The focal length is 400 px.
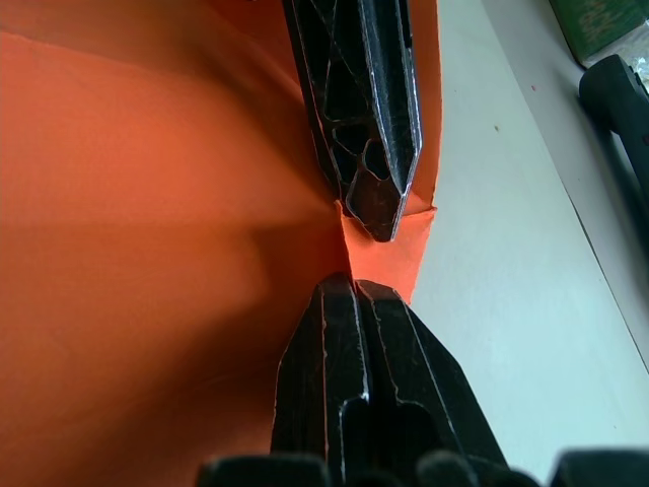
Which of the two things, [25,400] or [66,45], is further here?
[66,45]

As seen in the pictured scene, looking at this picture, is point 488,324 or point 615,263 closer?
point 488,324

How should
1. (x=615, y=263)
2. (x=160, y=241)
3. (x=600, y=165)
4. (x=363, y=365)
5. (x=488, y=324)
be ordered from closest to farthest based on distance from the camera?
(x=363, y=365), (x=160, y=241), (x=488, y=324), (x=615, y=263), (x=600, y=165)

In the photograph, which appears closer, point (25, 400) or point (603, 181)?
point (25, 400)

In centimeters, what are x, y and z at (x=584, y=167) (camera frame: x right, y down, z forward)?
(18.2, -5.1, 27.8)

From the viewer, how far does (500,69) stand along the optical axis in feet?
0.800

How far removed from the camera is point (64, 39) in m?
0.088

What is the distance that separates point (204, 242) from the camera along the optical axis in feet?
0.293

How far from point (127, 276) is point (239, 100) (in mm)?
56

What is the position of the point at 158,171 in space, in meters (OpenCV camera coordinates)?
(-0.038, -0.015, 0.089)

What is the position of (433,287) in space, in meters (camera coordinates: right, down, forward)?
(0.035, 0.015, 0.130)

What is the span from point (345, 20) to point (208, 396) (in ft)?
0.269

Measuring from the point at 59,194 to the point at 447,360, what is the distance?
8.0 centimetres

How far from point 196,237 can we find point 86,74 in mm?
45

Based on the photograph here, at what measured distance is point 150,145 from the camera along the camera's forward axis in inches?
3.56

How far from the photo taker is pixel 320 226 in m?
0.107

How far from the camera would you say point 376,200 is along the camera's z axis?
0.104 metres

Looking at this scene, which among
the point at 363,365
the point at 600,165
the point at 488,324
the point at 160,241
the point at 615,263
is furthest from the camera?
the point at 600,165

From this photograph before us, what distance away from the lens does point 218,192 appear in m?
0.096

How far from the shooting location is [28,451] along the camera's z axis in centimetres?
6.2

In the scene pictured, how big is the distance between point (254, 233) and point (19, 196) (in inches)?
1.85

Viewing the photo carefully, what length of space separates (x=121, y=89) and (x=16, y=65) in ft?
0.064

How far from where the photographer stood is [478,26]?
0.246 metres
